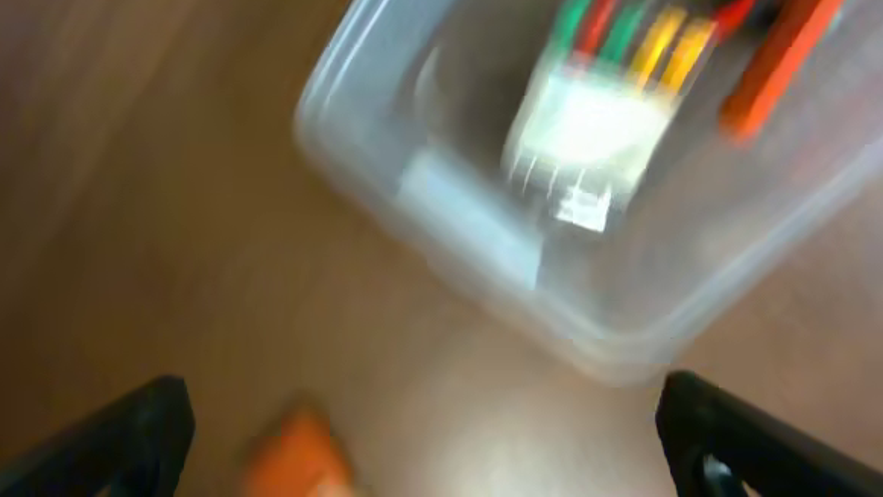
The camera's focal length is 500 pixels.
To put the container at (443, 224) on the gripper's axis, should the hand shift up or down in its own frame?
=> In the gripper frame, the vertical direction toward the container at (443, 224) is down.
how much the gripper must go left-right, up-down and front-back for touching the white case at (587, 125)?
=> Should be 77 millimeters right, 11 millimeters up and 163 millimeters forward.
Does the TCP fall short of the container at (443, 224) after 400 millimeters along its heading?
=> No
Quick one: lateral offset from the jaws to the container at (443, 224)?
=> Something like 10 millimeters right.
